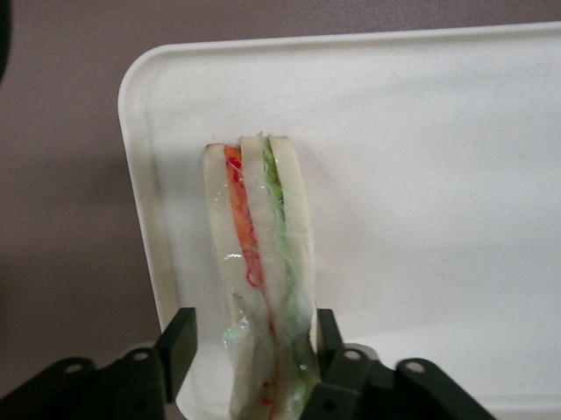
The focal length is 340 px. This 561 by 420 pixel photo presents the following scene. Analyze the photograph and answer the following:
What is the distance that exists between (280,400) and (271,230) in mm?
73

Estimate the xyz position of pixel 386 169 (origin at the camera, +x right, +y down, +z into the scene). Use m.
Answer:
(0.061, -0.027, 0.201)

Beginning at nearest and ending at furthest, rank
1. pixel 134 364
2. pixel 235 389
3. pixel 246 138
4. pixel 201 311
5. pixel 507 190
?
pixel 134 364 < pixel 235 389 < pixel 246 138 < pixel 507 190 < pixel 201 311

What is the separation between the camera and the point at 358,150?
0.20 meters

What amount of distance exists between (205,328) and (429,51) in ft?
0.73

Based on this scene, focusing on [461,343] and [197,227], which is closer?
[197,227]

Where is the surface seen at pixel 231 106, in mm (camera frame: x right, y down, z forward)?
(-29, -61, 192)

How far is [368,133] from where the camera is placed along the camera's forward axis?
0.20 m

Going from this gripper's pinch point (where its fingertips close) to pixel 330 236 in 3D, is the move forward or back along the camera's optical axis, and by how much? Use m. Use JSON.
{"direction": "forward", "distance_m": 0.051}

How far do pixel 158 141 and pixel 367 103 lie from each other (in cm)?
12.3

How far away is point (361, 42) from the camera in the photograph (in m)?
0.18

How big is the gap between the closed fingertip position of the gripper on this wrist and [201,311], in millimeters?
85

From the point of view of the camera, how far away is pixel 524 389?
0.818 feet

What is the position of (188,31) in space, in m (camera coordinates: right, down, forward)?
(-0.051, -0.099, 0.182)

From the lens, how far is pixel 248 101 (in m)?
0.19

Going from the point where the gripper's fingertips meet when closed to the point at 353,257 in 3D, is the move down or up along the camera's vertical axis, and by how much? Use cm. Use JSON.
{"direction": "up", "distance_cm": 2.5}

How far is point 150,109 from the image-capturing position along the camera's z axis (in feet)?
0.63

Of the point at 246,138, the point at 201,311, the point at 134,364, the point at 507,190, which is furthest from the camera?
the point at 201,311

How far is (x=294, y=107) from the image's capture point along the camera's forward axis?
0.19 m

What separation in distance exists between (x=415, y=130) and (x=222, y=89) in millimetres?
112

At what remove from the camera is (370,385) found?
103 mm

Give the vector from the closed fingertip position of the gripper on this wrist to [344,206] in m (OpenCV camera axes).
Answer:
(0.050, -0.057, 0.045)

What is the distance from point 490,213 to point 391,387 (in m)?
0.15

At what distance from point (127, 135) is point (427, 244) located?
0.19 metres

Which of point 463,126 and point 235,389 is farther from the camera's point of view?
point 463,126

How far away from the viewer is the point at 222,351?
0.24 meters

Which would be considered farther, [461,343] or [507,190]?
[461,343]
